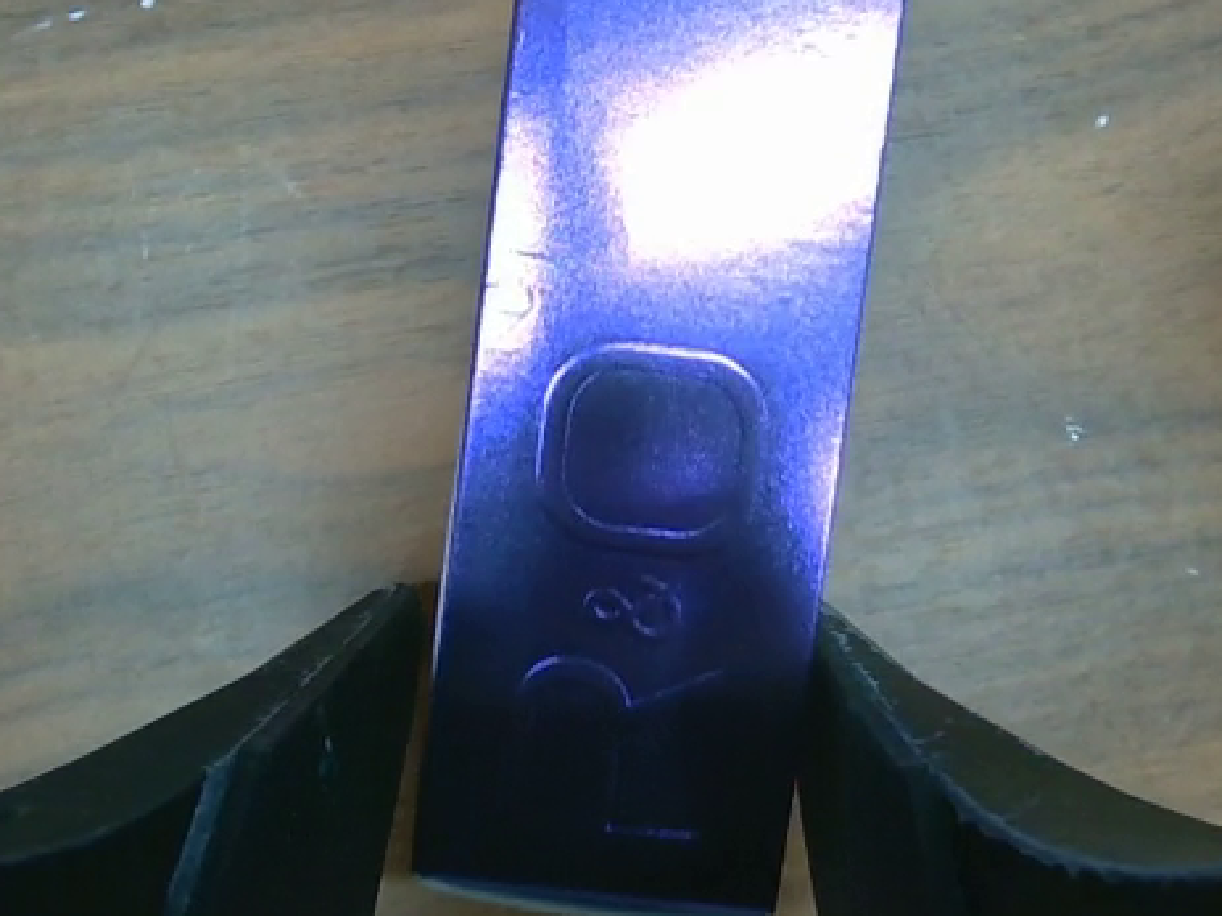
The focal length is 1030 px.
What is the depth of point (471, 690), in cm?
11.1
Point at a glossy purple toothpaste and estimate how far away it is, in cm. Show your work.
Location: (692, 212)
Endpoints: (475, 331), (854, 380)
Apparent size = √((854 - 475)² + (380 - 331)²) = 382 px
True size ≈ 4.0 cm
Depth = focal length · true size / apparent size = 1030 · 4.0 / 382 = 10.8 cm
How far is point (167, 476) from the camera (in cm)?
14.8
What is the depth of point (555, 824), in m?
0.111
